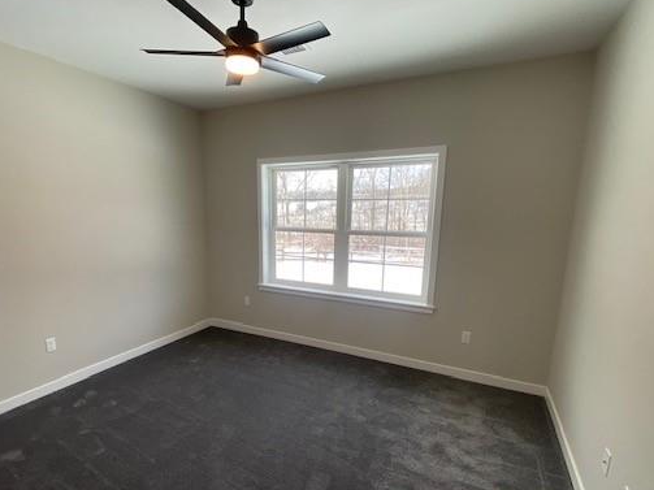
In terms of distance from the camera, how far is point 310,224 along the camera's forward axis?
144 inches

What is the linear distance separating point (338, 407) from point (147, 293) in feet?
7.52

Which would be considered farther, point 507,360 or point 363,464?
point 507,360

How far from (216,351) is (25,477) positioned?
182cm

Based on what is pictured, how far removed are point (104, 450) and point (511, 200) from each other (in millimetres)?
3370

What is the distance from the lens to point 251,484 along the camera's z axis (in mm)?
1691

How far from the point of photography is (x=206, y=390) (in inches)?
103

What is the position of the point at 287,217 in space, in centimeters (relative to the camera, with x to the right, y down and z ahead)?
(-46, -29, 377)

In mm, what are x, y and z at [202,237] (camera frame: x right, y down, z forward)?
(-1559, -83, 4025)

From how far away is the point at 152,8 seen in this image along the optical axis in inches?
76.1

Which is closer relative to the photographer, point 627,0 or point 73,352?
point 627,0

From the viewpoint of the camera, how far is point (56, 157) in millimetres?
2540

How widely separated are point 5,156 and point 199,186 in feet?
6.07

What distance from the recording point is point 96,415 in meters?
2.21

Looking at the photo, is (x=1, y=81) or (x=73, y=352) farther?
(x=73, y=352)

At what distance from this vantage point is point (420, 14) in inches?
81.8

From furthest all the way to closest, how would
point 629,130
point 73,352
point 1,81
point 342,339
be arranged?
point 342,339 > point 73,352 > point 1,81 > point 629,130

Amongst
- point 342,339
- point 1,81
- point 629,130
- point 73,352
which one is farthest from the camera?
point 342,339

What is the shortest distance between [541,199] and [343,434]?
2.27 meters

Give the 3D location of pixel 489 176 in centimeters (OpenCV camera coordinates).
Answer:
(129, -54, 281)

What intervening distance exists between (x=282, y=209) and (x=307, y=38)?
7.37ft

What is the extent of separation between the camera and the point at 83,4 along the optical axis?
1.87 m

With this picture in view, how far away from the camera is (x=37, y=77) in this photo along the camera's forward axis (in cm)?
242
